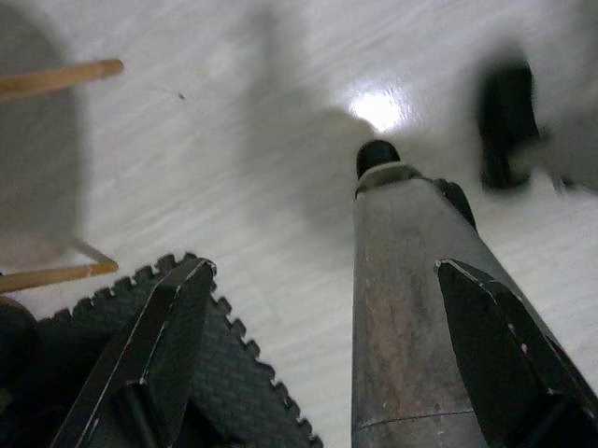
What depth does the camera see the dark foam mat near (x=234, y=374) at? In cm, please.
79.2cm.
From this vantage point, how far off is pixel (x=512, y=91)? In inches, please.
22.5in.
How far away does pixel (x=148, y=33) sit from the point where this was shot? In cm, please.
61.1cm.
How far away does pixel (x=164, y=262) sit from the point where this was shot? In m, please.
0.730m.
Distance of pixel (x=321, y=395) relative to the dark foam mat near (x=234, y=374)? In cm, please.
18.6cm.
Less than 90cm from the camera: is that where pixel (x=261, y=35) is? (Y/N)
Y.
